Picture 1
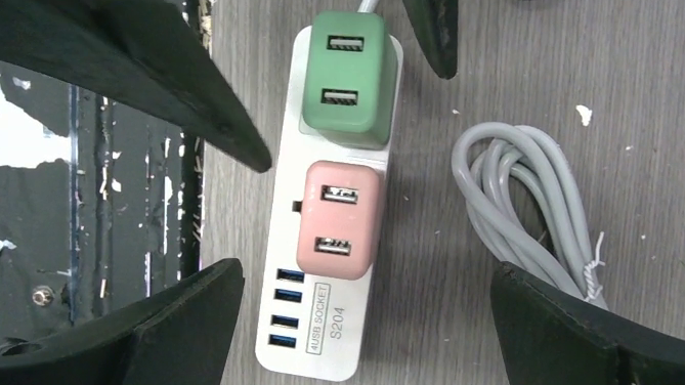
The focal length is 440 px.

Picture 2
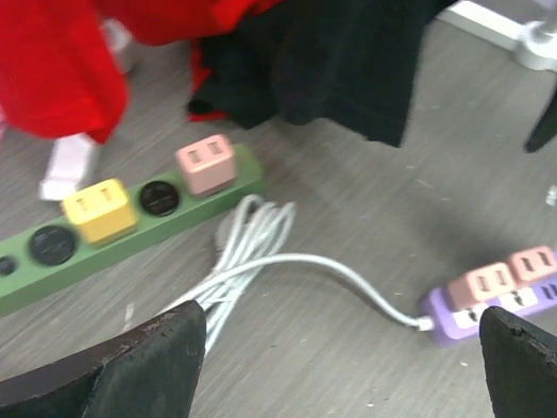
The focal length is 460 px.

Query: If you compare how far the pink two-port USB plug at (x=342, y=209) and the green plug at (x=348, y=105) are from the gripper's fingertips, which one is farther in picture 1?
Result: green plug
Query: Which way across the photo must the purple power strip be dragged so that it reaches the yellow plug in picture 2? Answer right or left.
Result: left
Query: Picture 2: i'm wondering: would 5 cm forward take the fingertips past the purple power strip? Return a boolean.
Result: False
